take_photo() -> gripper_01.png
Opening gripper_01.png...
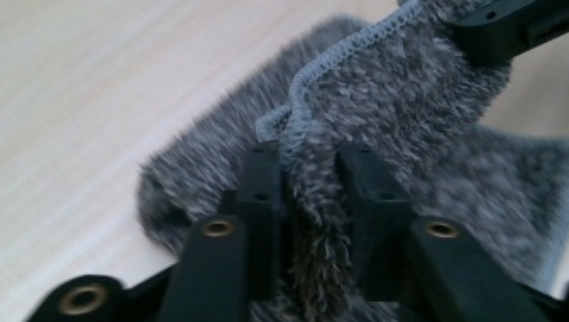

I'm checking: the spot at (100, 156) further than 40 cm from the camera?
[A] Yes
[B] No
B
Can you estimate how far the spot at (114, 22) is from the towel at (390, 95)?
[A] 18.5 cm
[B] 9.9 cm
A
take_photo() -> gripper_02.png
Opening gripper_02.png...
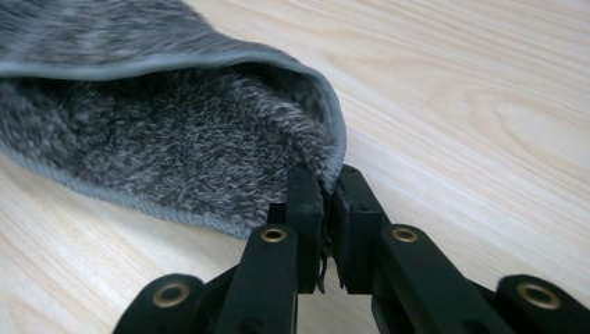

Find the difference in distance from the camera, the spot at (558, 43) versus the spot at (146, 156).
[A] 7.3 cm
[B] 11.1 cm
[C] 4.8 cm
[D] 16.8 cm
C
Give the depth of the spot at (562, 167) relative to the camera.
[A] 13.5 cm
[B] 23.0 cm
A
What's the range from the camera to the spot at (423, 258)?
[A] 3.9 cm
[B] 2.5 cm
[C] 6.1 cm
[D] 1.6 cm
C
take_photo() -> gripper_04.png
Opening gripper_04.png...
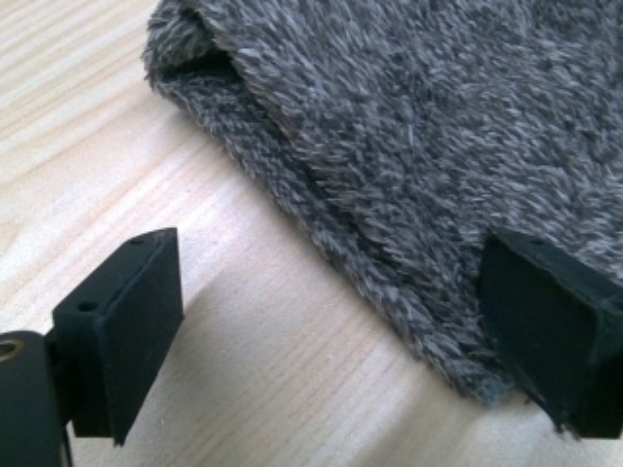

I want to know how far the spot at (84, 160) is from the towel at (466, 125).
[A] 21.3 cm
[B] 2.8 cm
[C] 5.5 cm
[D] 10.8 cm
D
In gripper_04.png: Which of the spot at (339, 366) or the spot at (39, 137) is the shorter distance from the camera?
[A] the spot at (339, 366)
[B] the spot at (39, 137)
A
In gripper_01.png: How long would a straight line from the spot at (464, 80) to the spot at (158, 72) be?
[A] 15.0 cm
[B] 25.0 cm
A
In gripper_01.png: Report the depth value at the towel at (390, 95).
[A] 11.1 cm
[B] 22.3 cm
A
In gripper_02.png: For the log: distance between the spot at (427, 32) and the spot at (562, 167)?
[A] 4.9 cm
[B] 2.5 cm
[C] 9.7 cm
C
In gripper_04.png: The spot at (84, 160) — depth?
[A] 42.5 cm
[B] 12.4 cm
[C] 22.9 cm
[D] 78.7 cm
B
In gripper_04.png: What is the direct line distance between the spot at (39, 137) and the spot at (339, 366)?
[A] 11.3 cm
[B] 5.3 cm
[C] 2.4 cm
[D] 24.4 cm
A
